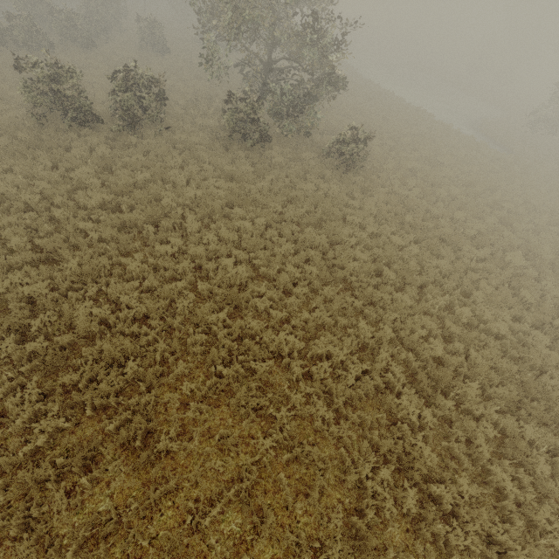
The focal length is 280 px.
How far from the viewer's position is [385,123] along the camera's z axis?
2423 centimetres

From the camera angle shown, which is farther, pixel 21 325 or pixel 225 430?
pixel 21 325

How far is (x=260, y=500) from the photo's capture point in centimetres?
540

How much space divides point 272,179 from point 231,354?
1003 cm

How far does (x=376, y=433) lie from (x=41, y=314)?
27.0ft

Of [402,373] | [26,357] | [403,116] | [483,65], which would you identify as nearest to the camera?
[26,357]

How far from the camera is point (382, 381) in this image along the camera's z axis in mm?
7098

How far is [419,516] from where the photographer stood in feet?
18.6

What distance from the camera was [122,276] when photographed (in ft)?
27.7

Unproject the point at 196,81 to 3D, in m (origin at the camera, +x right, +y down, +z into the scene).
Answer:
(-6.43, -15.41, 21.77)

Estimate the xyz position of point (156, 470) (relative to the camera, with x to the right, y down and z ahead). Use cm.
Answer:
(-235, 366, 536)

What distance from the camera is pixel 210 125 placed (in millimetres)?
16812

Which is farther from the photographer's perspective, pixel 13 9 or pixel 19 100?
pixel 13 9

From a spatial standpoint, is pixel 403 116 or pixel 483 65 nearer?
pixel 403 116

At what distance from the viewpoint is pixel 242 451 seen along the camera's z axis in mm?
5906

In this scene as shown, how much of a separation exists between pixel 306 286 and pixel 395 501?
226 inches

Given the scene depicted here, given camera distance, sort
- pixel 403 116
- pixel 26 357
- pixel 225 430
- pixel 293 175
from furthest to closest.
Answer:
pixel 403 116, pixel 293 175, pixel 26 357, pixel 225 430

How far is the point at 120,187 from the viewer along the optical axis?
409 inches

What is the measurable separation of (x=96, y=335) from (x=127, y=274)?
1936 millimetres

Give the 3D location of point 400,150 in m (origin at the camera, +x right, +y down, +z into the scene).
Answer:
(8.78, -9.36, 20.30)

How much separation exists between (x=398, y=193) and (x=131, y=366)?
15052 mm

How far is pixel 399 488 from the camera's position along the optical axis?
19.1 feet

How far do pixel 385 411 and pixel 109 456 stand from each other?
20.2ft
